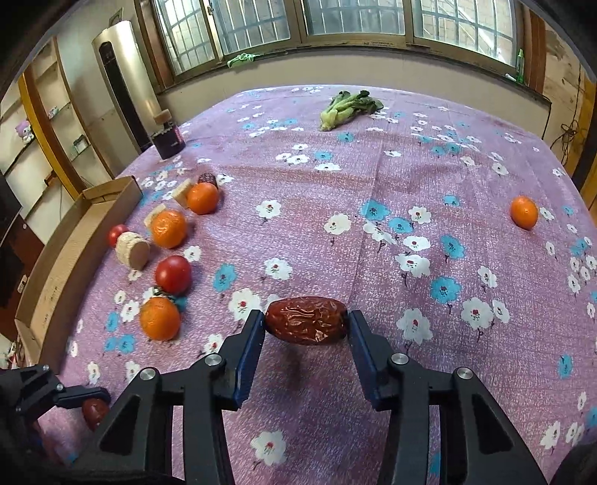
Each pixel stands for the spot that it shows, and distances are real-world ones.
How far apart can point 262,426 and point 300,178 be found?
215mm

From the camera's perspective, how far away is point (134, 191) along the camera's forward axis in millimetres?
262

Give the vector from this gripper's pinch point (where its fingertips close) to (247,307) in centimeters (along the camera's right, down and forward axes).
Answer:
(-3.9, -0.3, 1.8)

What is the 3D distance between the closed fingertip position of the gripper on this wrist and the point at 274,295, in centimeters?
3.1

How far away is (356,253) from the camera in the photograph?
0.156 m

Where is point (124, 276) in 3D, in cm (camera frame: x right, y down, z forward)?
(-19.1, 2.0, 18.7)

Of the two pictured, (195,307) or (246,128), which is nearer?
(195,307)

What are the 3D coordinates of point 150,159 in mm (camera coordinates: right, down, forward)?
(-325, -205, 373)

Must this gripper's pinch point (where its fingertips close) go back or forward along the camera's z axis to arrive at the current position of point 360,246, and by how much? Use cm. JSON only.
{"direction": "forward", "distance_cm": 2.8}

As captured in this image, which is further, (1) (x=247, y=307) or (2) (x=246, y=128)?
(2) (x=246, y=128)

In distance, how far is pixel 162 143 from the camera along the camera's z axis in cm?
33.2

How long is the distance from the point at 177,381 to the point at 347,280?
0.114 m

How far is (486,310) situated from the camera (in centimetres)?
11.8

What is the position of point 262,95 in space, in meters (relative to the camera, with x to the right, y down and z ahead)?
(-0.113, -0.440, 0.507)

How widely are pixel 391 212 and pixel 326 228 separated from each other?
0.059 meters

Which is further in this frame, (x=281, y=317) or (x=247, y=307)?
(x=247, y=307)

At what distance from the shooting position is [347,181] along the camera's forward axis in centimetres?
20.8

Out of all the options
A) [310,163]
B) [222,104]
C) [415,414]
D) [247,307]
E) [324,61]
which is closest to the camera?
[415,414]

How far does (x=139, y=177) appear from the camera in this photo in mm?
335

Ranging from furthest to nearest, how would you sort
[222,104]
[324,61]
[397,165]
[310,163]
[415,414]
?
[324,61], [222,104], [310,163], [397,165], [415,414]

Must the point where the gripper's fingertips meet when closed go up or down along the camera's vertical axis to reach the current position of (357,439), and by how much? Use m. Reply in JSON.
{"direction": "down", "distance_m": 0.061}

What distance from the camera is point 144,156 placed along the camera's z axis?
38.6 centimetres

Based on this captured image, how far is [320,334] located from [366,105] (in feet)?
1.231

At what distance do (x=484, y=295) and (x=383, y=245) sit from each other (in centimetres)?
8.5

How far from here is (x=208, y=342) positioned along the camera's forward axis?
0.138m

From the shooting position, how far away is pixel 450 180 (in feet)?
0.656

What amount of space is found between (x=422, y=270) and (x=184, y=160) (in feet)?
1.229
